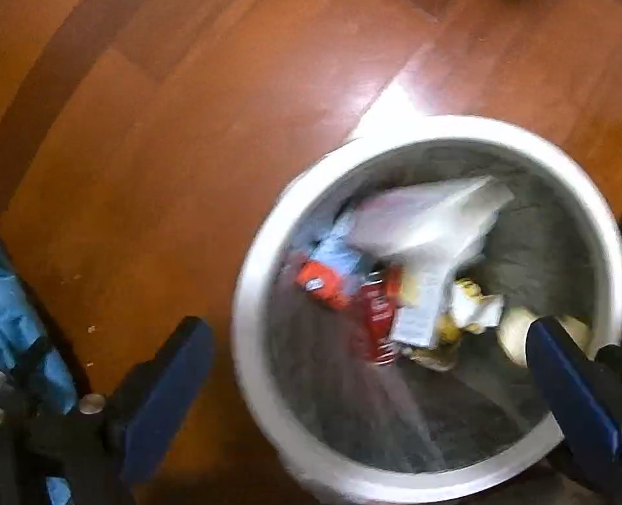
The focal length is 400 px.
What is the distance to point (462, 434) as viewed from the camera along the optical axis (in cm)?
27.1

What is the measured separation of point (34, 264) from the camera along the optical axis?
506 mm

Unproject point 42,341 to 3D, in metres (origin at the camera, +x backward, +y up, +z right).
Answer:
(-0.415, -0.120, -0.341)

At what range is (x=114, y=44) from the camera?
18.63 inches

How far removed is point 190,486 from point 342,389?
394 millimetres

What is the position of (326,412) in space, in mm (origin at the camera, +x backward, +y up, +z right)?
(-269, -114, 8)

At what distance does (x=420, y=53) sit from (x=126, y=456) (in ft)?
1.698

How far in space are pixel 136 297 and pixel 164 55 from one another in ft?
1.065

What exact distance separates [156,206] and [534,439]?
477 mm

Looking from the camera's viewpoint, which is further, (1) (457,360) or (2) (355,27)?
(2) (355,27)

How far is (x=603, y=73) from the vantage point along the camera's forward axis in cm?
44.1

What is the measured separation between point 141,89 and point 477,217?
0.449m

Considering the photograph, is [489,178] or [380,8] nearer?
[489,178]

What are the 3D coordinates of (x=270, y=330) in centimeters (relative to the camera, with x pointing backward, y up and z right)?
(-23.0, -4.6, -2.4)

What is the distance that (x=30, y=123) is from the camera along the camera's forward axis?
488mm

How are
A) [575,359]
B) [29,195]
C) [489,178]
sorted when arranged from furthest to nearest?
1. [29,195]
2. [489,178]
3. [575,359]

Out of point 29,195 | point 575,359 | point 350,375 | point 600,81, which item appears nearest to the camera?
point 575,359

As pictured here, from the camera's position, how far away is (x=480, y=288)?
1.250 ft

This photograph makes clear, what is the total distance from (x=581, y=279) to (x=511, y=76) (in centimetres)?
34.7

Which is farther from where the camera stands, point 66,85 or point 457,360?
point 66,85

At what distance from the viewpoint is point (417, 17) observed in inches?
17.76

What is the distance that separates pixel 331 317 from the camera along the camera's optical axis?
37.7cm

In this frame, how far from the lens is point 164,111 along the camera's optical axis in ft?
1.570
